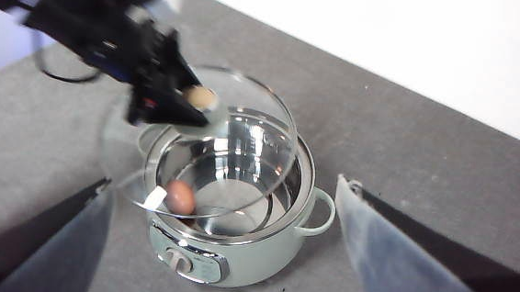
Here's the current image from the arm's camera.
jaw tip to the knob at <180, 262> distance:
418 millimetres.
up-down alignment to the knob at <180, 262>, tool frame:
290 millimetres down.
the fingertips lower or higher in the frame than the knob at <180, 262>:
Higher.
